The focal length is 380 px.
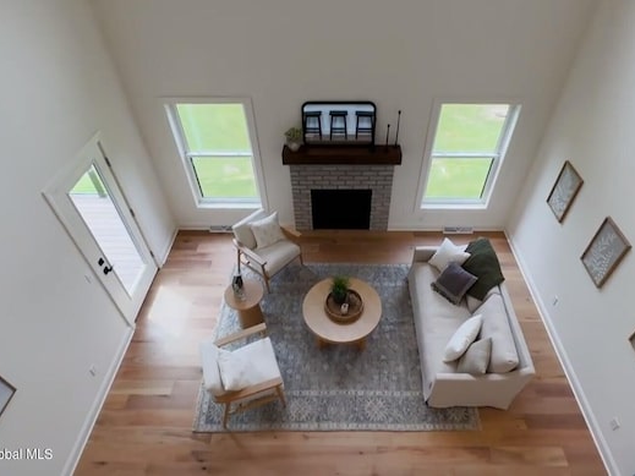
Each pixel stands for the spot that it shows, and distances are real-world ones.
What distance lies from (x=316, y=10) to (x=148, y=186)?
300cm

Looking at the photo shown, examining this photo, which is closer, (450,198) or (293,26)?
(293,26)

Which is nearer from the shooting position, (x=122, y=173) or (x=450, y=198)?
(x=122, y=173)

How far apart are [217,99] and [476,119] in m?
3.15

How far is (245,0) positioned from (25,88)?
2.06 m

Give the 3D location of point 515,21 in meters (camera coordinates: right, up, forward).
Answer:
(1.99, 2.17, 3.74)

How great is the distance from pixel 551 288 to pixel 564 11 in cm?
295

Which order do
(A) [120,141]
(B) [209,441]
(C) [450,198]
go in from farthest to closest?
(C) [450,198] → (A) [120,141] → (B) [209,441]

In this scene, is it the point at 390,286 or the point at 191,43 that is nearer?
the point at 191,43

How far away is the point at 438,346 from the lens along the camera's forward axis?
151 inches

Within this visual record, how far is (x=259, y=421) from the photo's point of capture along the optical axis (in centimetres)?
380

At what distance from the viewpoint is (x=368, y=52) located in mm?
4016

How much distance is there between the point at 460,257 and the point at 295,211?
2.37m

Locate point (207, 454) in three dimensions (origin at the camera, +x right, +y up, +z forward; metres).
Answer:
(-1.03, -2.05, 3.62)

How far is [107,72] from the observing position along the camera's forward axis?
4074mm

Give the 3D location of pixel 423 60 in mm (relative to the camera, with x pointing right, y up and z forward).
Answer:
(1151, 1907, 4043)

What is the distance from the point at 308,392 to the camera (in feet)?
13.0

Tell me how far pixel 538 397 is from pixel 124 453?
4169 mm

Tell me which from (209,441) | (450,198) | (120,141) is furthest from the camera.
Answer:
(450,198)

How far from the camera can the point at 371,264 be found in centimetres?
530

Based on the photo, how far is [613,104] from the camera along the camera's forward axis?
3.38 meters

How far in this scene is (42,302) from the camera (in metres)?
3.17

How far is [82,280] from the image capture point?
12.2 feet
